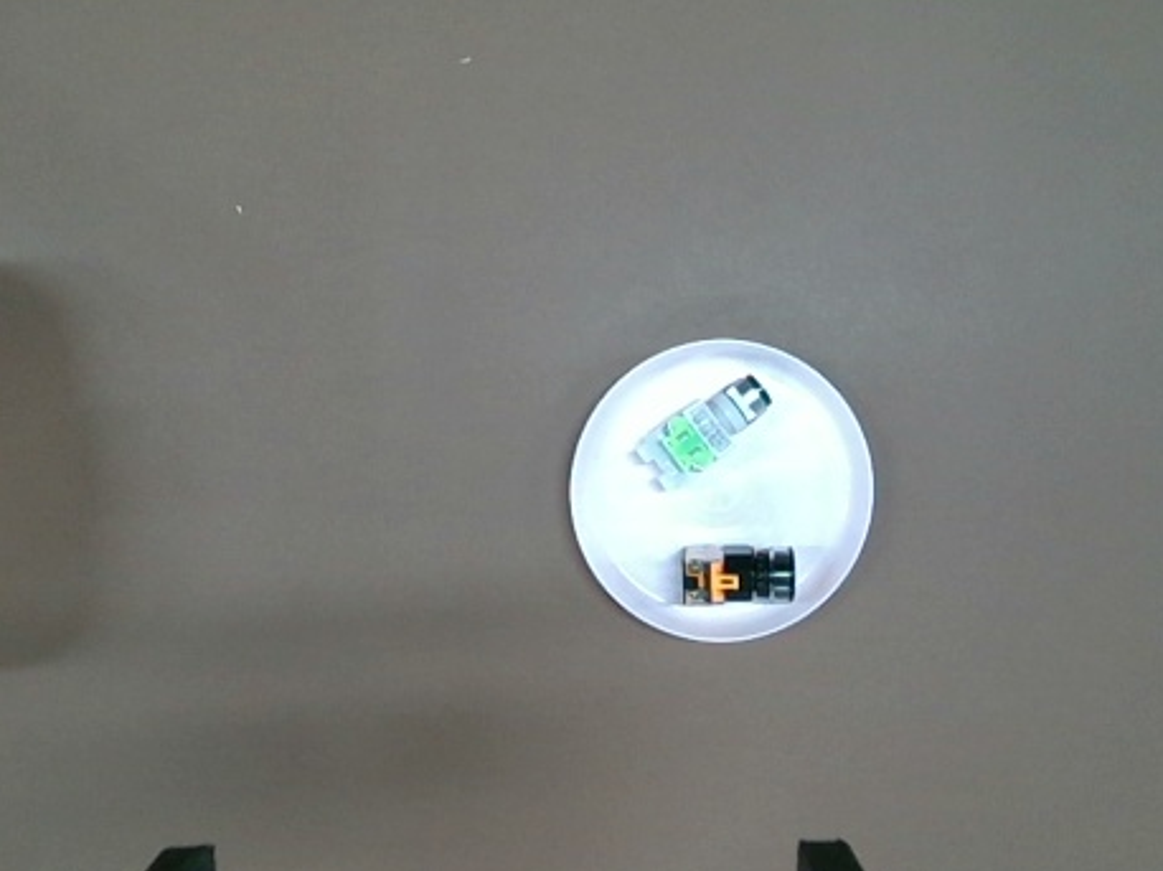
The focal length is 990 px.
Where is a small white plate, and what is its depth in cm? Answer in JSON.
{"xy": [788, 486], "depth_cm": 61.2}
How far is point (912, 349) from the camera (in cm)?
60.7
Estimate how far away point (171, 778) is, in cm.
63.3
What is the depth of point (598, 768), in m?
0.629
